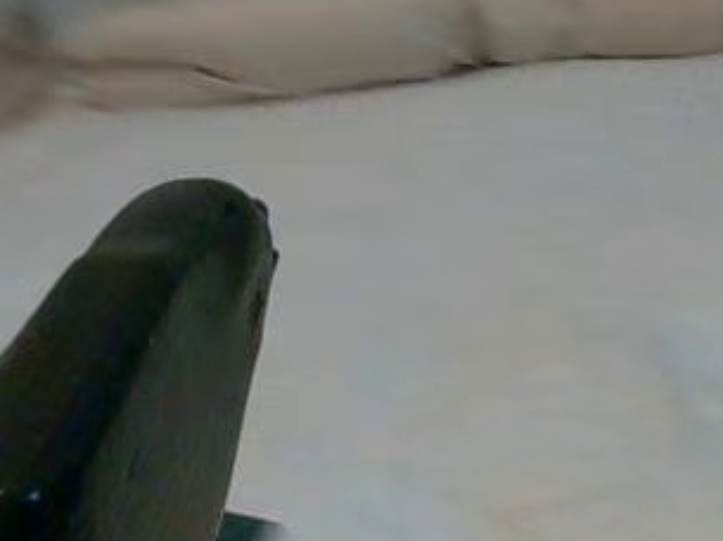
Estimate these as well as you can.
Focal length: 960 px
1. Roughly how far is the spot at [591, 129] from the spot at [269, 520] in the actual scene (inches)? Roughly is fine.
About 21 inches
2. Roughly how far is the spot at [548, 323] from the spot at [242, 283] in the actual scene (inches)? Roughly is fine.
About 18 inches
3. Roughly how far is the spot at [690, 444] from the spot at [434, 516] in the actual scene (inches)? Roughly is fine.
About 5 inches
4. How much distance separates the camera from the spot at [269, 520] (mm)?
About 424 millimetres
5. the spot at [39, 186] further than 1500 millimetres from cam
No
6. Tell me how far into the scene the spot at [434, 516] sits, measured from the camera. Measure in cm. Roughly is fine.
About 41 centimetres
